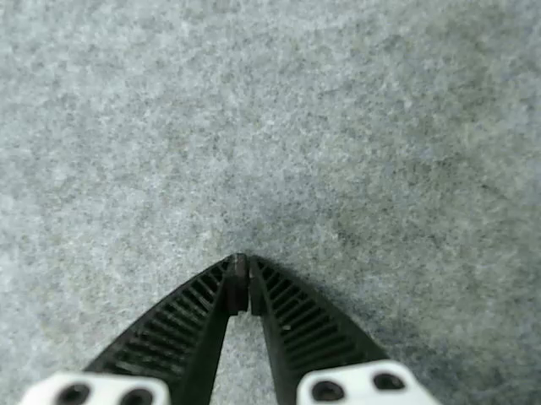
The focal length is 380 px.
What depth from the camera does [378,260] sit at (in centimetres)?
13.3

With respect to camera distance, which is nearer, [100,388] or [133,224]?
[100,388]

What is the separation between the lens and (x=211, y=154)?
0.140 metres

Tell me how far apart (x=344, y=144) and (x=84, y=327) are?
0.123 m

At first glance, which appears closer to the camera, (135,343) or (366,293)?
(135,343)

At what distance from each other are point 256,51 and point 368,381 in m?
0.108

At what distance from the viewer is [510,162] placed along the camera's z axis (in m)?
0.124

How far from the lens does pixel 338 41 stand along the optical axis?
0.129 m

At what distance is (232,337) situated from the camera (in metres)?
0.145

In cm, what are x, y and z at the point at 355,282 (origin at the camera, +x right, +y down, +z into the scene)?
(3.3, 2.9, 13.4)

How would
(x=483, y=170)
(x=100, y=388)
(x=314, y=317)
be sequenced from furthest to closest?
(x=483, y=170)
(x=314, y=317)
(x=100, y=388)

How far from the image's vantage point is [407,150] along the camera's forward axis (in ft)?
0.421

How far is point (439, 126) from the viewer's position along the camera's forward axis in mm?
126

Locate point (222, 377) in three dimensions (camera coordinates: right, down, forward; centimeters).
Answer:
(-1.5, 6.8, 14.7)

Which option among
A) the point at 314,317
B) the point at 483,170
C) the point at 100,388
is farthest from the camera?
the point at 483,170

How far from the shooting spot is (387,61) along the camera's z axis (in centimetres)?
12.7

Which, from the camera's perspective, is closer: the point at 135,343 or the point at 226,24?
the point at 135,343

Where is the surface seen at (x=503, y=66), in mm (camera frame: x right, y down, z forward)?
(77, -43, 122)

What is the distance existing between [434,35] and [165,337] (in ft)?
0.394

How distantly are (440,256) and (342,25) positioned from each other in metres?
0.084

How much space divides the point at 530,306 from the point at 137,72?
6.20 inches

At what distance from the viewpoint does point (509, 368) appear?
0.129 meters

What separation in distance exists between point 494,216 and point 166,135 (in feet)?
0.379
